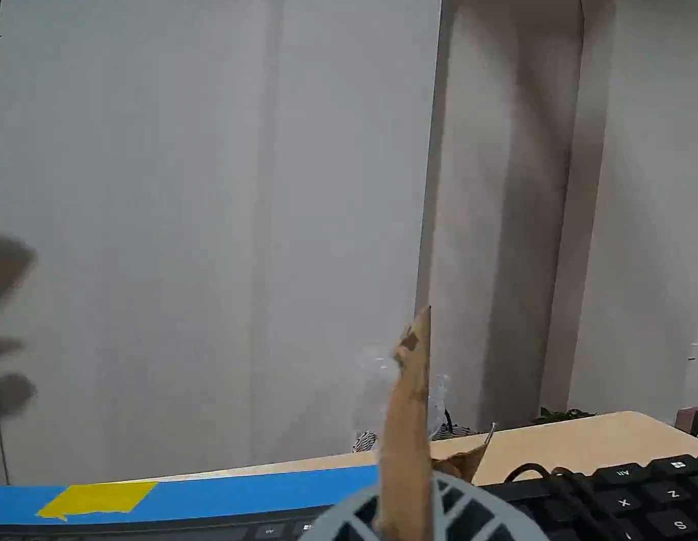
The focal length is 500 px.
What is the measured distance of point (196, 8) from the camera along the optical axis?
59.96 inches

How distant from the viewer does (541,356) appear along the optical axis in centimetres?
215.7

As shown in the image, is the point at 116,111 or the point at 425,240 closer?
the point at 116,111

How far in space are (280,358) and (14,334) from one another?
78.0 centimetres

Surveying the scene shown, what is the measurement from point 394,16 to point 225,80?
0.549 metres

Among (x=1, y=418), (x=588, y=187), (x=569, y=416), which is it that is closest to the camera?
(x=1, y=418)

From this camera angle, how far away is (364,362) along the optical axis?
64.92 inches

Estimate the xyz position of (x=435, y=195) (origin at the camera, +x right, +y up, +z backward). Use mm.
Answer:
(315, 292, -1879)

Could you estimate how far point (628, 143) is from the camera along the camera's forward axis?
193.5cm

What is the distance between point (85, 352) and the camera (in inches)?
60.15

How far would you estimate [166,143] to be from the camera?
60.83 inches

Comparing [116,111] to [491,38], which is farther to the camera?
[491,38]

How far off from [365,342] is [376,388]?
0.520ft

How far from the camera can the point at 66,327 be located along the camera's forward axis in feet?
4.934

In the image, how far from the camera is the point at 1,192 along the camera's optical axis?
4.606 feet

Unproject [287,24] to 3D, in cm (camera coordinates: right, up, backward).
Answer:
(-18.1, 69.4, -144.7)

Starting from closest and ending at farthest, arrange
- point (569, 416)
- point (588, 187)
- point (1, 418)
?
point (1, 418) → point (569, 416) → point (588, 187)

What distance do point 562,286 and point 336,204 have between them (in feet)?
3.683

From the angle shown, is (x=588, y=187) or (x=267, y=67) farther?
(x=588, y=187)

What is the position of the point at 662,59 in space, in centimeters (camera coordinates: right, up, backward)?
(132.1, 94.9, -195.4)

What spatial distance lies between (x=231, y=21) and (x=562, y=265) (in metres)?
1.557

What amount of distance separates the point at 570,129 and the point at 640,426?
72.38 inches

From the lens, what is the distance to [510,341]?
2087 millimetres
